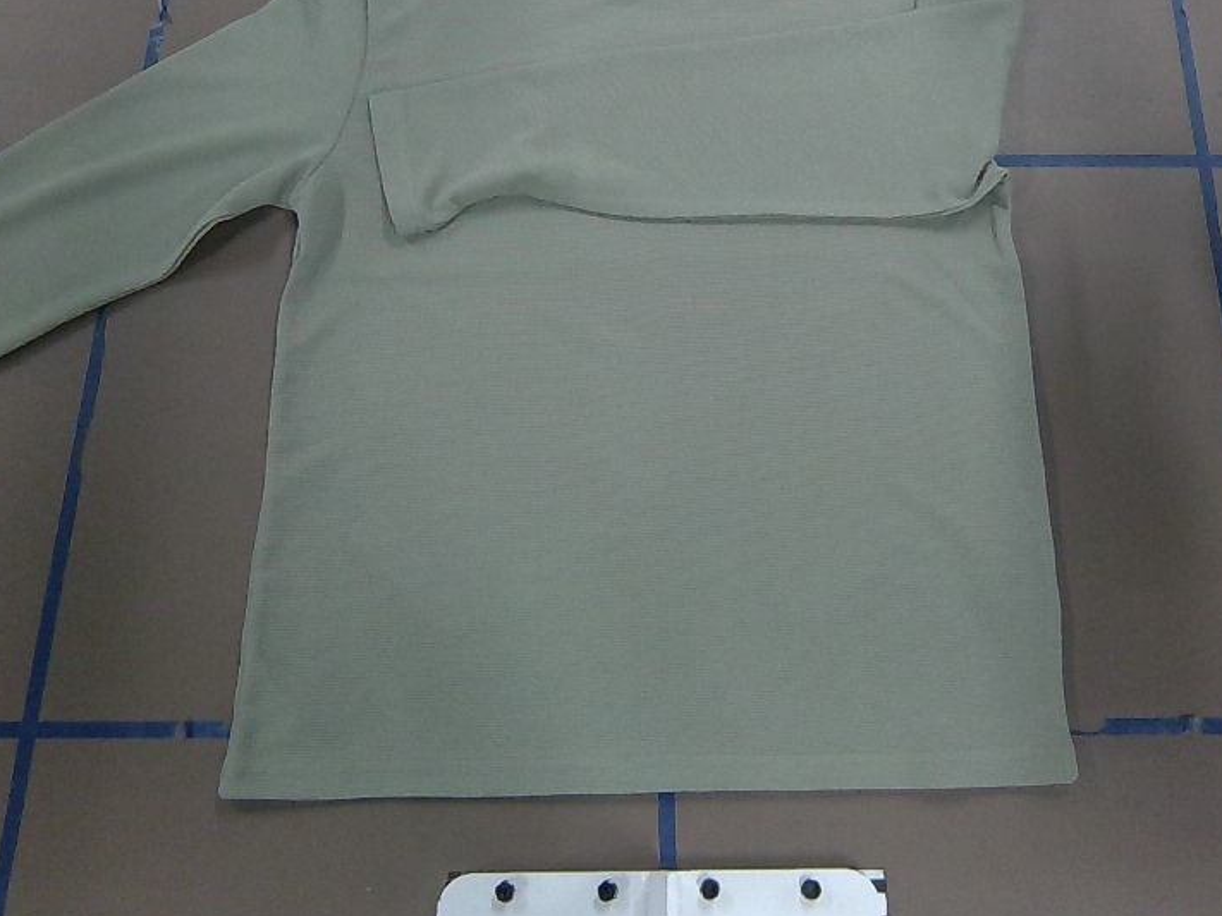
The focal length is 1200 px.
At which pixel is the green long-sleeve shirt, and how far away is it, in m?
(640, 377), 0.835 m
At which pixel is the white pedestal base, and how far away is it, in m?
(466, 897), 0.710 m
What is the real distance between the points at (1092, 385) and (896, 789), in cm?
30.4
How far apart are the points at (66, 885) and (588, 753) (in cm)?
31.9
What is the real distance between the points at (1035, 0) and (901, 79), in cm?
13.2
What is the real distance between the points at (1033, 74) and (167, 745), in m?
0.765
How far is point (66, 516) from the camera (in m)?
0.797
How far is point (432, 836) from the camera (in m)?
0.733
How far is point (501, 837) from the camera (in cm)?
73.3
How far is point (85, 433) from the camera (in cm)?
82.0
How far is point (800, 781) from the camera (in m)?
0.743
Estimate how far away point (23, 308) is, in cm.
84.8
